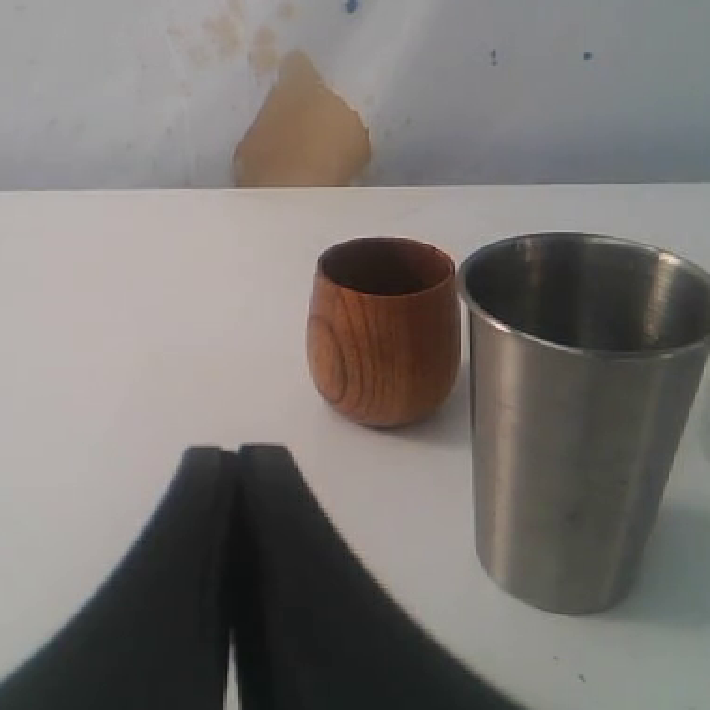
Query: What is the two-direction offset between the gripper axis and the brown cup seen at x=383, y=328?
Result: Right by 2.8 in and down by 4.0 in
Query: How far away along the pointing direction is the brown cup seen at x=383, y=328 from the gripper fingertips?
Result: Roughly 10.5 in
